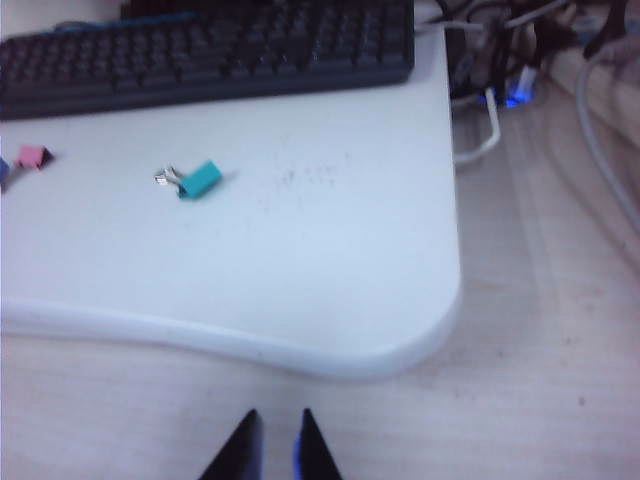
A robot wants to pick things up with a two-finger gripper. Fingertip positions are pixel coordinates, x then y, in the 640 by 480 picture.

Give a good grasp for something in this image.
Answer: [[154, 214], [243, 162]]

